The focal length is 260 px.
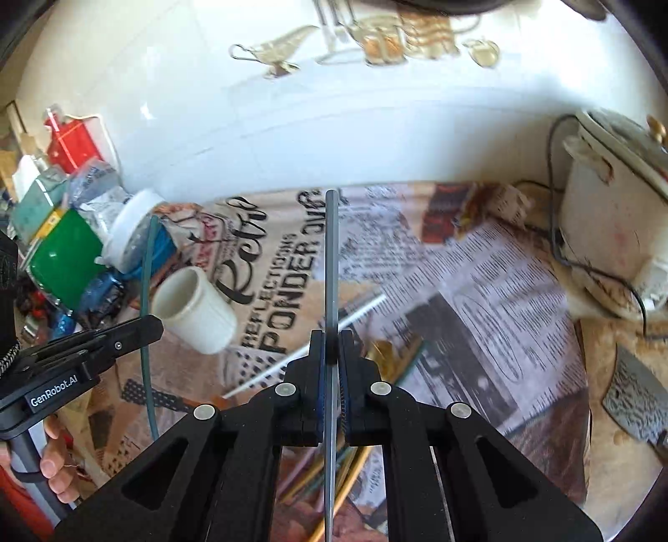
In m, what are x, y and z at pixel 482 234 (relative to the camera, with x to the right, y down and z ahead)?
(0.231, -0.062, 0.330)

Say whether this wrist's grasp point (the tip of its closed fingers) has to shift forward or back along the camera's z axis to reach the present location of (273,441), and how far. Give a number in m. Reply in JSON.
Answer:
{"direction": "back", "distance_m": 0.073}

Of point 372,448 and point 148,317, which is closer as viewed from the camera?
point 148,317

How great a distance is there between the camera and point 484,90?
0.23m

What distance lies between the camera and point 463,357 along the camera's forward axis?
234mm

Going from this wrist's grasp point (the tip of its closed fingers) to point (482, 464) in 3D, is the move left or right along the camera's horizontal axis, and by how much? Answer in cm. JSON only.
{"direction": "right", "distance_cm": 3.7}

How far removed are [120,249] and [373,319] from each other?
1.481 ft

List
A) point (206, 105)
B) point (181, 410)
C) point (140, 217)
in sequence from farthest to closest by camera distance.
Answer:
point (140, 217), point (206, 105), point (181, 410)

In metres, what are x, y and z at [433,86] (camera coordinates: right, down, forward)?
(0.142, -0.250, 0.252)

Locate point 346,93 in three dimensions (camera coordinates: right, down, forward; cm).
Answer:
(2.7, -25.0, 28.9)

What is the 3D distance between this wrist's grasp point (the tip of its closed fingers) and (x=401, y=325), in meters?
0.17

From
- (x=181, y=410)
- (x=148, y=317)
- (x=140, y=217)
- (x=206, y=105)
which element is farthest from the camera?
(x=140, y=217)

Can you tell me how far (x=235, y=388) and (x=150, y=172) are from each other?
19.42 inches

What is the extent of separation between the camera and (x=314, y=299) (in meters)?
0.34

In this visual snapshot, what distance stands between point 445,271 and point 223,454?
31.6 centimetres

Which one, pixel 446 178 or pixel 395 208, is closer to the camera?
pixel 446 178

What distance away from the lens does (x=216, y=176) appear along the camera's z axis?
1.439ft

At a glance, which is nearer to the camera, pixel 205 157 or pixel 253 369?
pixel 253 369

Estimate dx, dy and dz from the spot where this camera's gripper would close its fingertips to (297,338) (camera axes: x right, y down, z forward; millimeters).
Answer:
(-36, 40, 174)

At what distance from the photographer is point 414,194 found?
0.36 m

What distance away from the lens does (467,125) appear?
27.9cm

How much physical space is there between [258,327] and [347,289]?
12.8 cm

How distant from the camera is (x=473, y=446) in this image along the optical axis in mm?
48

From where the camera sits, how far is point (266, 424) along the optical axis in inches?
2.40

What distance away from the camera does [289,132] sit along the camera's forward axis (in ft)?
1.16

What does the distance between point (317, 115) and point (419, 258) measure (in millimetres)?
253

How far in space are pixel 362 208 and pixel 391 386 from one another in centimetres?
38.2
